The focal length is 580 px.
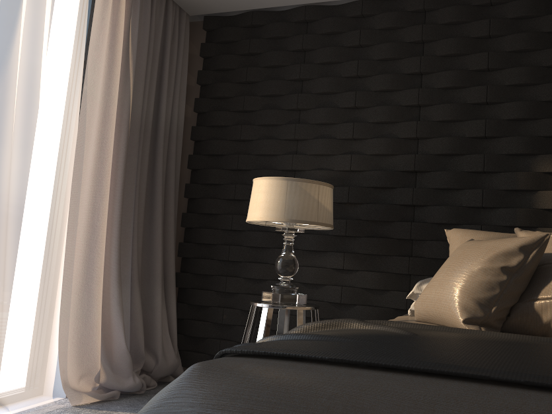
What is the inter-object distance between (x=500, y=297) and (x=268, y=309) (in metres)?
1.50

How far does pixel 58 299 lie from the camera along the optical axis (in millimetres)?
3217

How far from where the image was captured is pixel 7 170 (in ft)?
9.18

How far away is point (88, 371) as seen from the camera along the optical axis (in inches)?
131

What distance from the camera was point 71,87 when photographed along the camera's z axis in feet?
10.5

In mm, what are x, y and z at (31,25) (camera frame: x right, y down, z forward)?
(-1151, -865, 2920)

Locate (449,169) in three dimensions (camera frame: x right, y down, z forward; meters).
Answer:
(0.99, -0.21, 3.24)

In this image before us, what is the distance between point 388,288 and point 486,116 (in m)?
1.13

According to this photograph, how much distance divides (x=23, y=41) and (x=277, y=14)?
5.42 ft

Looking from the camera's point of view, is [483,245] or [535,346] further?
[483,245]

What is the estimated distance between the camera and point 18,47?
280 cm

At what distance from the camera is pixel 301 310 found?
2915 millimetres

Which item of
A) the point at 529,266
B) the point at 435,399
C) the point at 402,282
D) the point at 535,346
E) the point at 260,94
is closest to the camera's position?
the point at 435,399

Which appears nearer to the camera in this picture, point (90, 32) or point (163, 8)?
point (90, 32)

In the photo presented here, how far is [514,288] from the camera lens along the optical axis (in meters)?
2.01

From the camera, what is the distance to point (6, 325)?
2.92 m

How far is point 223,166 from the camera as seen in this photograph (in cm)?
396

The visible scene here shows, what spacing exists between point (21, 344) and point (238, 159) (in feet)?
5.36

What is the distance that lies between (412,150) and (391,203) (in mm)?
337

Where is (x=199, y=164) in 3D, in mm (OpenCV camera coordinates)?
(-508, -291, 4044)

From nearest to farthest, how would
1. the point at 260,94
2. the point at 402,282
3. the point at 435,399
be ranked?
the point at 435,399, the point at 402,282, the point at 260,94

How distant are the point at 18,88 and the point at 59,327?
121cm
